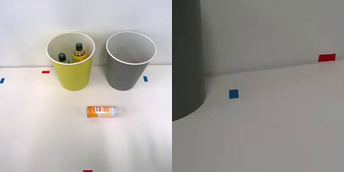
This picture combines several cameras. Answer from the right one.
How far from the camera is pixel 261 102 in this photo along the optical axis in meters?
0.515

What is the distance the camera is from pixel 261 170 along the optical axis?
1.178ft

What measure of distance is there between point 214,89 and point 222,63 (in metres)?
0.083

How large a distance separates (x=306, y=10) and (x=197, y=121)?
1.130 ft

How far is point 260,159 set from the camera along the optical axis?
14.85 inches

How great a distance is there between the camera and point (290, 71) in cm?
63.5

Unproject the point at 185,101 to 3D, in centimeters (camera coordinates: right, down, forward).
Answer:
(-12.8, 2.6, 47.6)

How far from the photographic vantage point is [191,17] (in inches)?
16.80

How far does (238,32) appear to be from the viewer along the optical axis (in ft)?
1.986

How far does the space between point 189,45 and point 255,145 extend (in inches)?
7.63

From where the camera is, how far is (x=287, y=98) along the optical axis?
1.714ft

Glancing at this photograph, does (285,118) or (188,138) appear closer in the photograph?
(188,138)

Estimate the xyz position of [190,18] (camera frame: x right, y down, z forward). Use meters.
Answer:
(-0.109, -0.109, 0.426)

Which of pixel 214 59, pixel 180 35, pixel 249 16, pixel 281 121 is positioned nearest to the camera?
pixel 180 35

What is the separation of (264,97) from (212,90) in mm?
116

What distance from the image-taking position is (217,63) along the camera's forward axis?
24.98 inches

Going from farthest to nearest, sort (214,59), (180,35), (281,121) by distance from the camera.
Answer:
1. (214,59)
2. (281,121)
3. (180,35)

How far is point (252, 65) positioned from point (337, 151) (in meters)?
0.329

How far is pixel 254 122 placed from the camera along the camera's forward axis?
1.497 feet

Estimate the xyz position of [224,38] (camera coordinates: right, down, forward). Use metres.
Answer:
(-0.077, -0.109, 0.607)

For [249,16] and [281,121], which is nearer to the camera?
[281,121]

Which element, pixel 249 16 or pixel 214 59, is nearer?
pixel 249 16

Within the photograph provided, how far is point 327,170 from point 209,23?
0.392 metres
